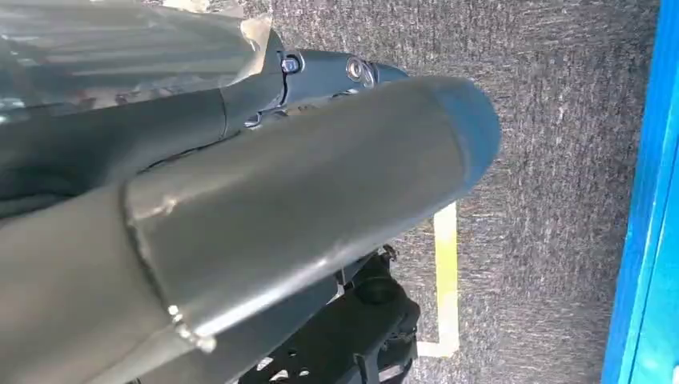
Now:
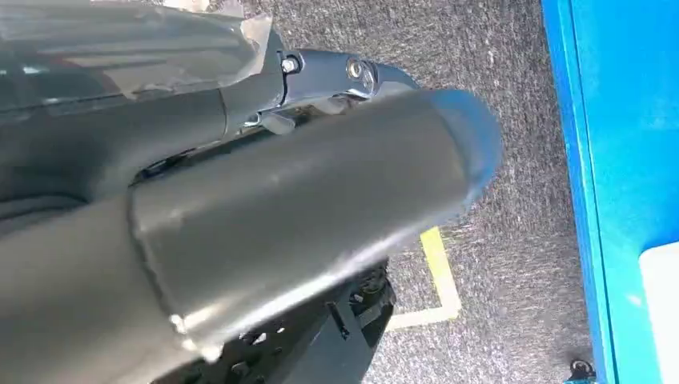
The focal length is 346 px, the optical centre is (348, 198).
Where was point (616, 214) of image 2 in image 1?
[663, 318]
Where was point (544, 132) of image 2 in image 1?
[593, 201]
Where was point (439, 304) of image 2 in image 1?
[437, 340]
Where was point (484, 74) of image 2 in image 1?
[549, 128]
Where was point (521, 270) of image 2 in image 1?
[530, 329]
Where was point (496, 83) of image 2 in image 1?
[558, 141]
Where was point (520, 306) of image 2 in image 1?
[518, 363]
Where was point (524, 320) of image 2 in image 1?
[518, 377]
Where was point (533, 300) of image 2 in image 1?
[533, 360]
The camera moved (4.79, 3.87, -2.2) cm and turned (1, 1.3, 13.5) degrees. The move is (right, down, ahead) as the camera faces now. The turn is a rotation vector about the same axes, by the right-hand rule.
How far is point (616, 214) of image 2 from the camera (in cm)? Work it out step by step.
Match in image 1: (663, 318)
Lens distortion: small
With the camera's turn undone = (663, 318) rotated by (-1, -1.3, -13.5) degrees = (670, 247)
Disparity in x = 670 - 616 = 54 px
Pixels from centre = 670 - 348 = 322 px
Depth = (focal length × move right - pixels from centre × move ahead) / disparity = (346 × 4.79 - 322 × (-2.2)) / 54 = (1657.34 - (-708.4)) / 54 = 2365.74 / 54 = 43.8 cm
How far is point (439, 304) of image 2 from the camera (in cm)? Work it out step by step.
Match in image 1: (437, 340)
Lens distortion: small
With the camera's turn undone = (437, 340) rotated by (-1, -1.3, -13.5) degrees = (461, 322)
Disparity in x = 461 - 439 = 22 px
Pixels from centre = 461 - 348 = 113 px
Depth = (focal length × move right - pixels from centre × move ahead) / disparity = (346 × 4.79 - 113 × (-2.2)) / 22 = (1657.34 - (-248.6)) / 22 = 1905.94 / 22 = 86.6 cm
